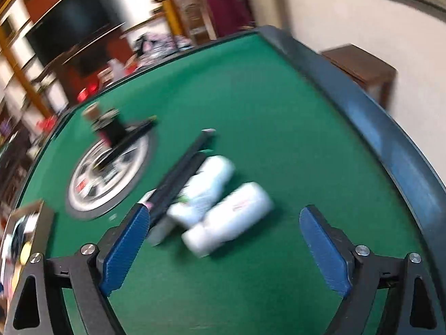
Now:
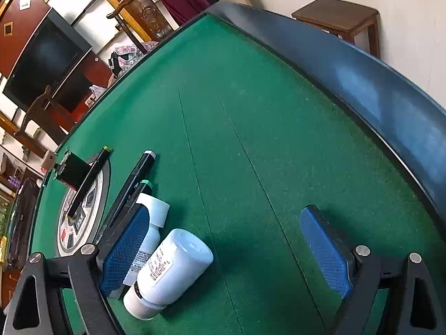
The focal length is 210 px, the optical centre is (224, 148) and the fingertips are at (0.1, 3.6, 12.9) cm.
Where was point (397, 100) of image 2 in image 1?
[396, 148]
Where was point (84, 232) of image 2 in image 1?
[115, 186]
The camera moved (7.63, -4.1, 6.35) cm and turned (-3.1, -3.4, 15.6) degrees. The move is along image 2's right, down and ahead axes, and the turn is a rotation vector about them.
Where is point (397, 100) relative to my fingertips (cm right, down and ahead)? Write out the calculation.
Same point in image 1: (396, 148)
Lens distortion: too large to triangulate
Depth by eye ≈ 11.6 cm
Right of the camera ≈ 13.3 cm
Down from the camera ≈ -3.7 cm
From the fingertips = (right, down, depth) − fingertips = (13.3, -3.7, 11.6) − (0.1, 3.6, 12.9) = (13.2, -7.3, -1.3) cm
Between the fingers? no
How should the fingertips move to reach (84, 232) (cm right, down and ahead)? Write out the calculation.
Same point in image 1: (115, 186)
Lens distortion: too large to triangulate
Depth by eye ≈ 24.0 cm
Right of the camera ≈ -20.6 cm
Down from the camera ≈ 12.5 cm
From the fingertips = (right, down, depth) − fingertips = (-20.6, 12.5, 24.0) − (0.1, 3.6, 12.9) = (-20.7, 8.9, 11.1) cm
Between the fingers? no
